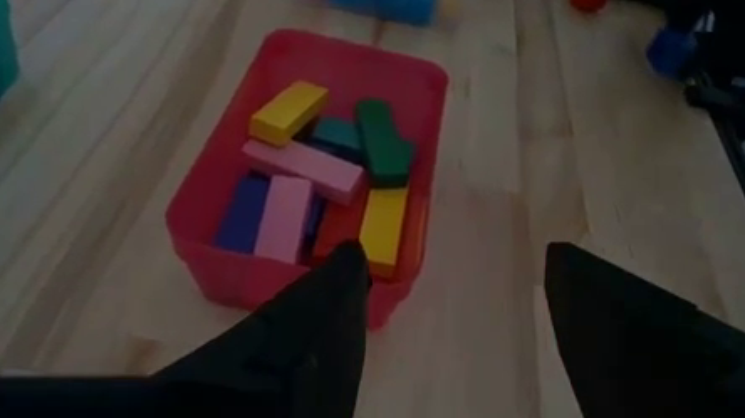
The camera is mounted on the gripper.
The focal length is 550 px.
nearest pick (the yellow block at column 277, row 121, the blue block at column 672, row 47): The yellow block.
